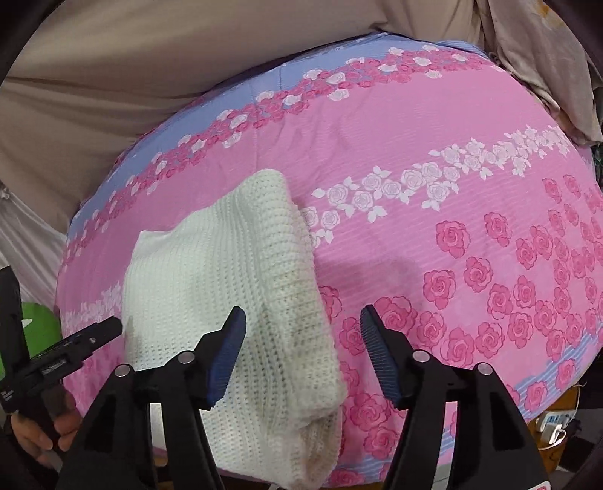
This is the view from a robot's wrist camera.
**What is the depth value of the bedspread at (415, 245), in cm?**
19

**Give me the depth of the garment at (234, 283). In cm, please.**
16

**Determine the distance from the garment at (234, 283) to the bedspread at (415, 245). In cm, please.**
15

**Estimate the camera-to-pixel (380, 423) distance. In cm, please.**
14

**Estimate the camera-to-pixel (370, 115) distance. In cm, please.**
27

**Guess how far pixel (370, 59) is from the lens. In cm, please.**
32

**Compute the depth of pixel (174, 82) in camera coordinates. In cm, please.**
42

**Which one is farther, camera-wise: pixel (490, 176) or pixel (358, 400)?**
pixel (490, 176)

